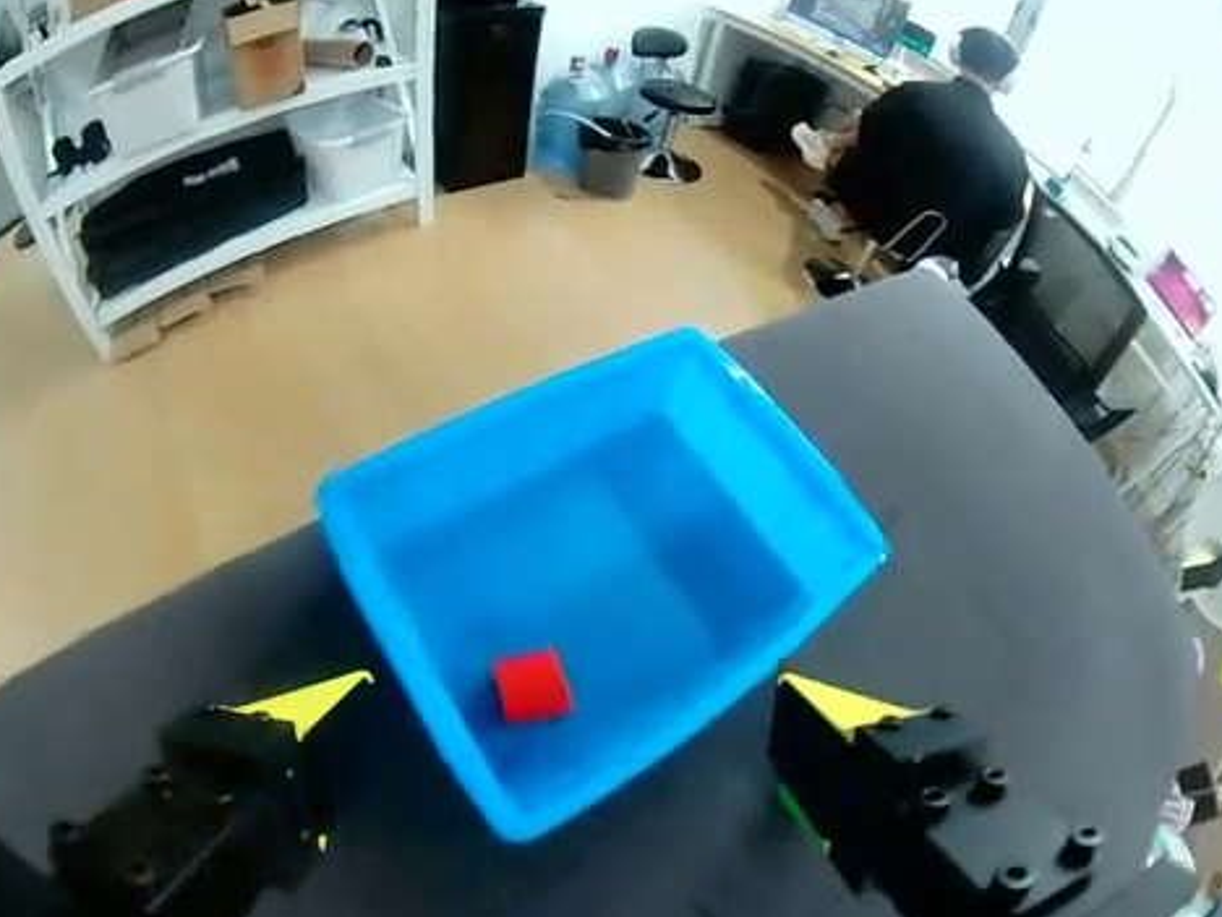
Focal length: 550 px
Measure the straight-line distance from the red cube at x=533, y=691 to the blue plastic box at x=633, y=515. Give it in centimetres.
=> 12.4
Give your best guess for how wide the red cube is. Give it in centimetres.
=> 2.9
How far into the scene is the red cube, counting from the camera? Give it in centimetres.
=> 22.5
